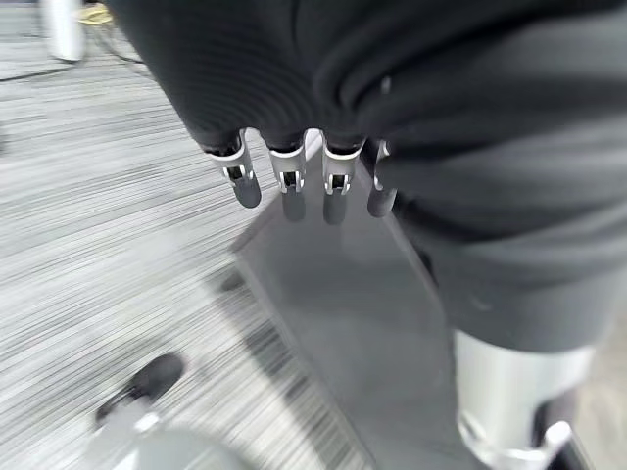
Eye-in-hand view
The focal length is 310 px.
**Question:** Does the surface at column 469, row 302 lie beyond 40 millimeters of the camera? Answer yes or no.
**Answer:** Yes.

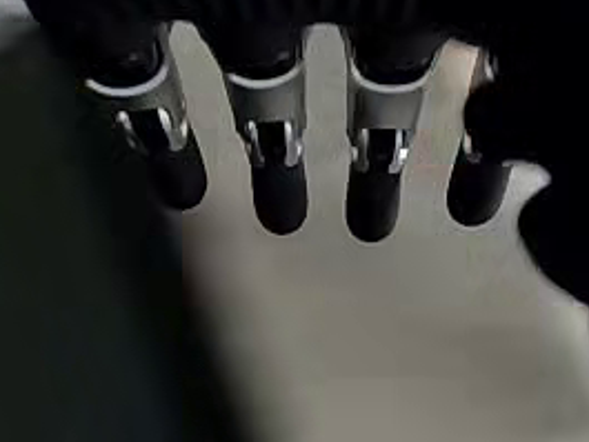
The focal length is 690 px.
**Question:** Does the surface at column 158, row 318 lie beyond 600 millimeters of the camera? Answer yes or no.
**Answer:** No.

